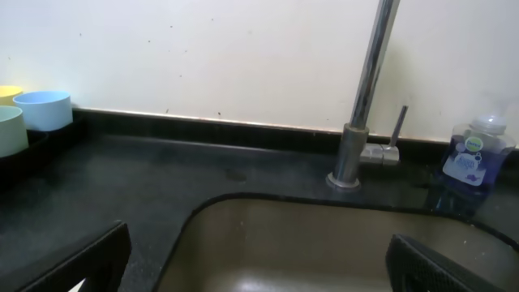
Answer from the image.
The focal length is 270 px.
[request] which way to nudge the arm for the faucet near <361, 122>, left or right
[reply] right
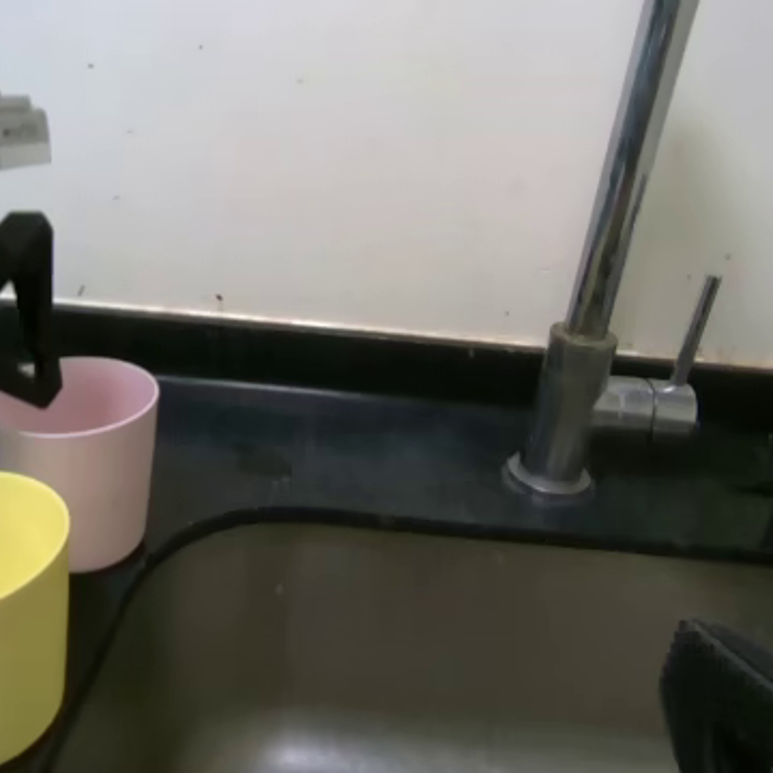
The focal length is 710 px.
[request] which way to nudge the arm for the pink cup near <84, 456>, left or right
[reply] left
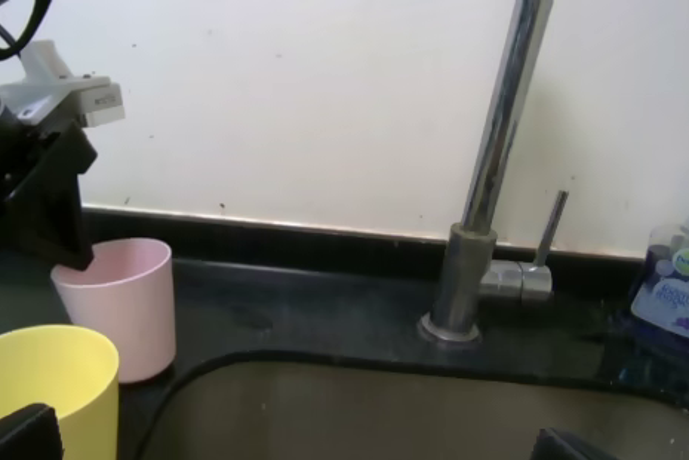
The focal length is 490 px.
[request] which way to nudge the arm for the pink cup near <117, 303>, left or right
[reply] left
